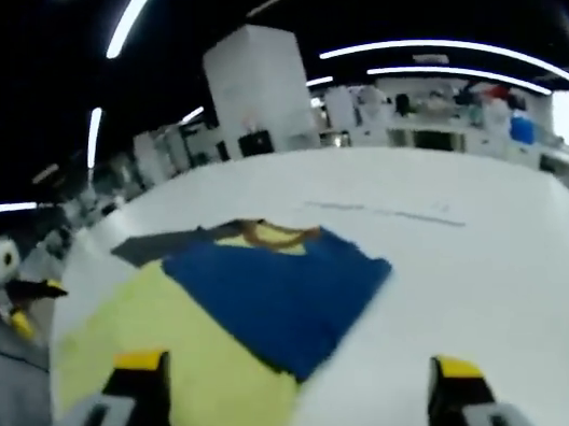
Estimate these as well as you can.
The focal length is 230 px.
Camera distance of the blue panel @ (275, 290)?
a. 341 mm
b. 223 mm
b
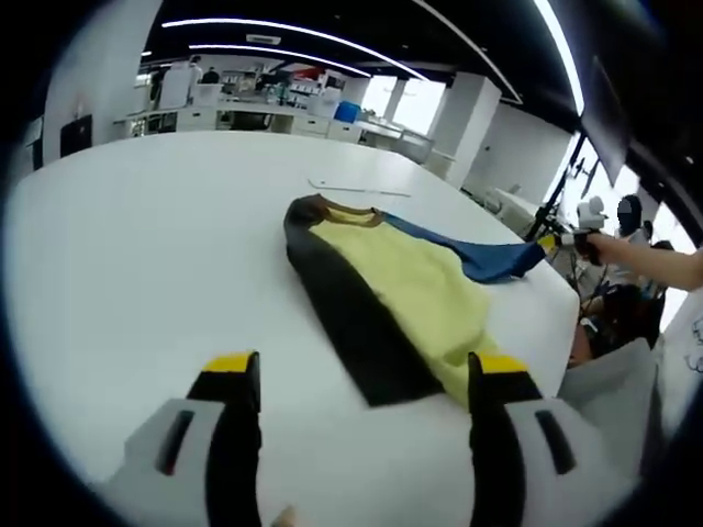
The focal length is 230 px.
Camera distance of point (169, 322)?
a. 289 mm
b. 45 mm
c. 83 mm
d. 155 mm
d
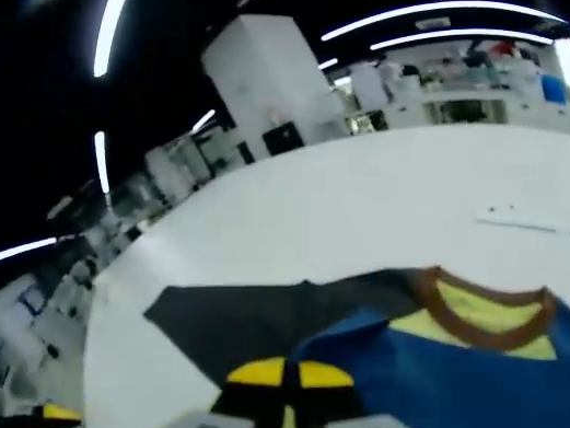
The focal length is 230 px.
Camera distance of point (153, 205)?
a. 4706 mm
b. 2740 mm
a
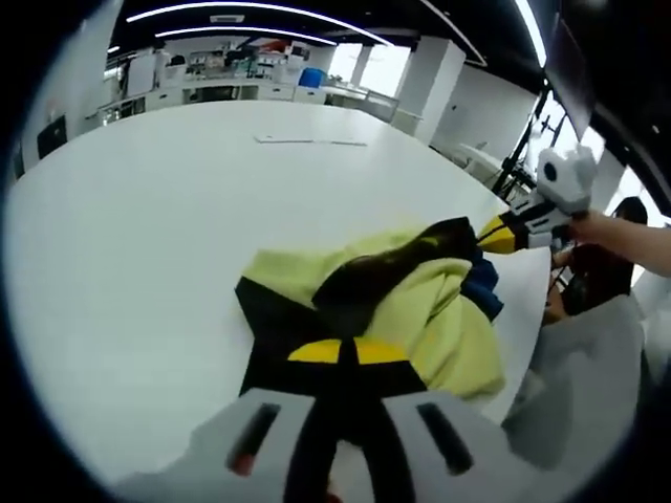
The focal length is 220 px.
Camera distance of the white counter @ (157, 262)?
a. 154 mm
b. 249 mm
a
